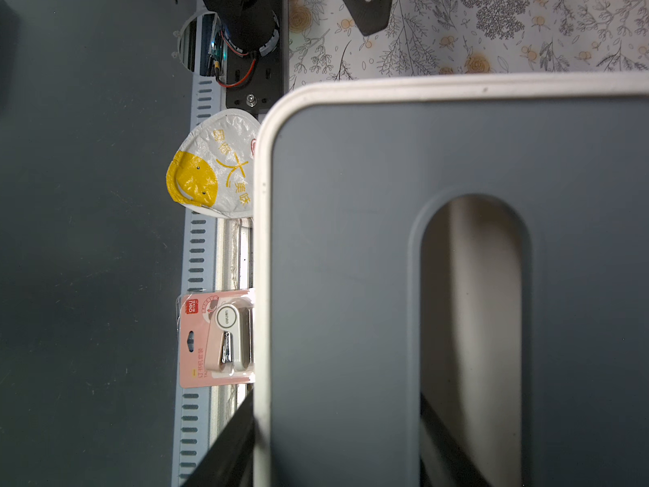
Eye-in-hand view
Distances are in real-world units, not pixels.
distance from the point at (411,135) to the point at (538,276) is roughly 51 mm
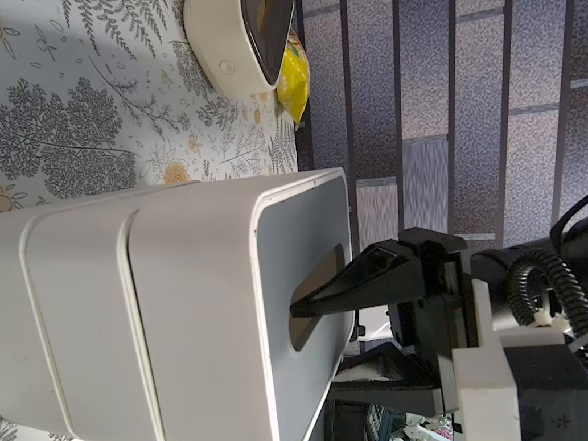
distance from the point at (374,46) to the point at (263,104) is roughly 275 mm
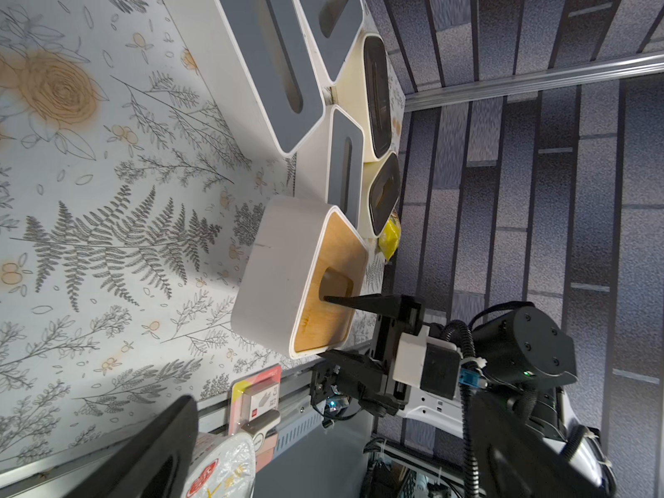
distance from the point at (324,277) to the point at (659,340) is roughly 815 mm
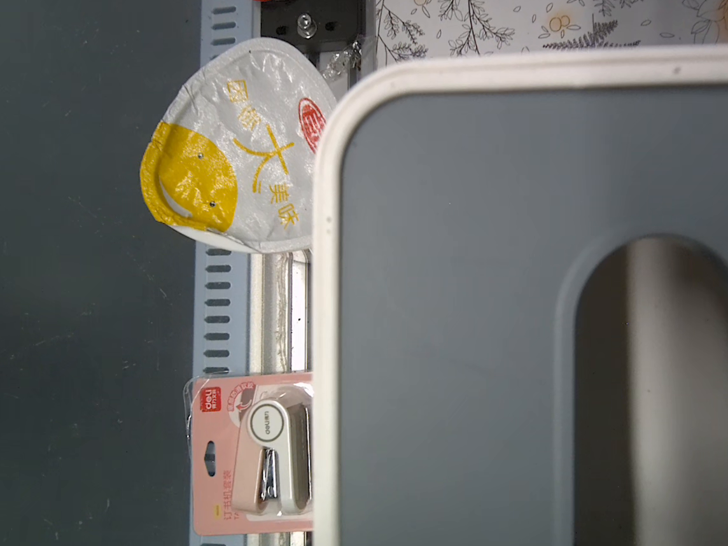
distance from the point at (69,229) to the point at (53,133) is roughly 70 mm
